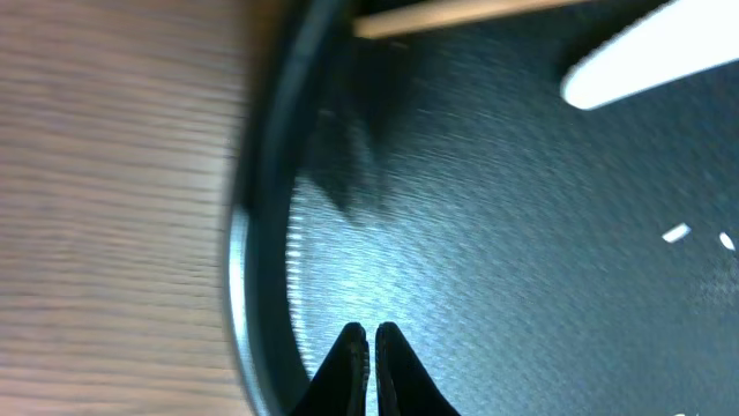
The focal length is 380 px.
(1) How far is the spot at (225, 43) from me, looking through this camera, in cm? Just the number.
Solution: 9.5
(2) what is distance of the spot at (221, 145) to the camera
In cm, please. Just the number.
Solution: 10.7
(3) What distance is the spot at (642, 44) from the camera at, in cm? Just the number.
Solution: 9.4
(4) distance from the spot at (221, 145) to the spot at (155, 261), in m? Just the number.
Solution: 0.048
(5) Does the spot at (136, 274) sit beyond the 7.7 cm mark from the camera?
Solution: yes
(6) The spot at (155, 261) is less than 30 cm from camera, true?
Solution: yes
